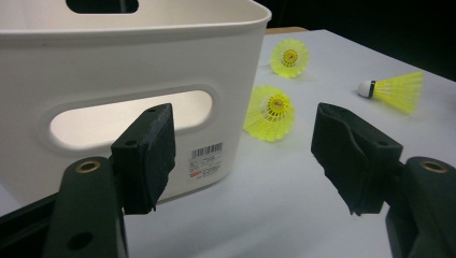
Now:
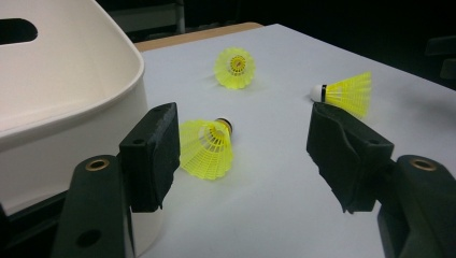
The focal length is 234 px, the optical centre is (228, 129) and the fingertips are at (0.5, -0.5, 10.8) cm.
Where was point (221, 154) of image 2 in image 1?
[278, 123]
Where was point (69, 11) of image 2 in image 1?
out of view
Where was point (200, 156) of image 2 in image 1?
[259, 123]
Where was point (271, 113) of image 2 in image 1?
[321, 100]
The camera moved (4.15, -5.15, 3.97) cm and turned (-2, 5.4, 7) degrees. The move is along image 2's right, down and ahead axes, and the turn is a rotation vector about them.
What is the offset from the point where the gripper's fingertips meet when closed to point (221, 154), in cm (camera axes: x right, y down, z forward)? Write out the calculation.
Match in image 1: (278, 123)
Lens distortion: small
With the camera's turn undone = (278, 123) rotated by (2, -5.4, -7) degrees = (254, 110)
Parallax in y = 110 − 154 = -44 px
Pixels from centre = 110 − 129 = -19 px
Depth = (focal length × move down − pixels from centre × move ahead) ÷ parallax = (234 × (-5.15) − (-19) × 3.97) ÷ (-44) = (-1205.1 − (-75.43)) ÷ (-44) = -1129.67 ÷ (-44) = 25.7 cm
Right of the camera = (x − centre x) × depth ÷ focal length = (221 − 228) × 25.7 ÷ 234 = -0.8 cm
Down from the camera = (y − centre y) × depth ÷ focal length = (154 − 129) × 25.7 ÷ 234 = 2.7 cm
From the fingertips = (right, down, depth) − fingertips = (-0.8, 2.7, 25.7) − (0.5, -0.5, 10.8) = (-1.3, 3.2, 14.9) cm
If I closed now, would that point be between the fingertips? no
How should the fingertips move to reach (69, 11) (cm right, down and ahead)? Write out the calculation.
Match in image 1: out of view, so can't triangulate
Estimated depth ≈ 25.3 cm
Right of the camera ≈ -17.3 cm
Down from the camera ≈ -12.9 cm
From the fingertips = (right, down, depth) − fingertips = (-17.3, -12.9, 25.3) − (0.5, -0.5, 10.8) = (-17.8, -12.4, 14.5) cm
If I closed now, would that point be between the fingertips? no
